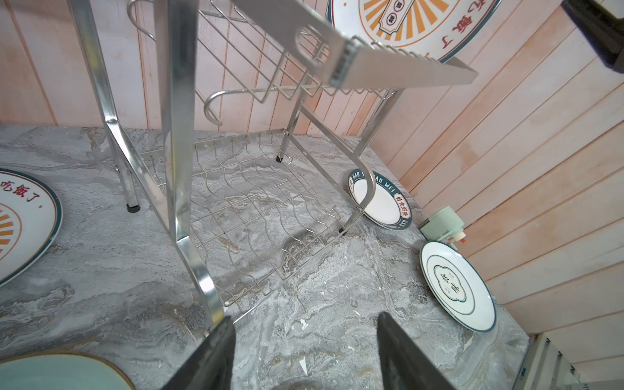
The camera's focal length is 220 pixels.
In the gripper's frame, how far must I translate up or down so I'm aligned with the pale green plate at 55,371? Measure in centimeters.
down 13.7 cm

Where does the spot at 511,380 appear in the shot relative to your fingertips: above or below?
below

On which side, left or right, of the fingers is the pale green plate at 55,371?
left

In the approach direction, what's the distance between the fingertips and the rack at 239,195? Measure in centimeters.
33.4 cm

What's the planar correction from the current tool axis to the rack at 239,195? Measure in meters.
left 0.128 m, down 0.099 m

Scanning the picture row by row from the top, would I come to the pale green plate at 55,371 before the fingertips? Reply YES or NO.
NO

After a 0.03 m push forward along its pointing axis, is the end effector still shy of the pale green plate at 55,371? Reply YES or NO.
YES

